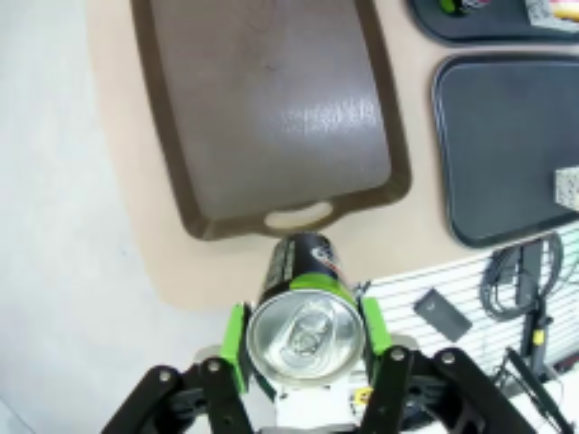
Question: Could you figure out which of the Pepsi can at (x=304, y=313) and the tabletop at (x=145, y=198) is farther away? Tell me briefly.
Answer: the tabletop

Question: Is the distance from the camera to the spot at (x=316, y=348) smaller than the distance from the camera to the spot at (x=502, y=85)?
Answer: yep

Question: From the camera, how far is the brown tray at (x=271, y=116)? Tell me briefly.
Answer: About 38.0 centimetres.

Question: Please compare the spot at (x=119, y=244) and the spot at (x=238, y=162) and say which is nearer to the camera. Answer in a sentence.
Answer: That's the spot at (x=238, y=162).

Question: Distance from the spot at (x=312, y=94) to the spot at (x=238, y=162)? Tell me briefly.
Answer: Best guess: 12.3 centimetres.

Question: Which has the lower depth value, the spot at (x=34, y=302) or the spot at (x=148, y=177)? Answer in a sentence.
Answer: The spot at (x=148, y=177) is nearer.

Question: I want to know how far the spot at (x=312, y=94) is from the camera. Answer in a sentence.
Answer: I'd estimate 37.0 centimetres.

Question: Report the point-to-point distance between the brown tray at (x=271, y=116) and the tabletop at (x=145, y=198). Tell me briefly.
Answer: Approximately 20.3 centimetres.

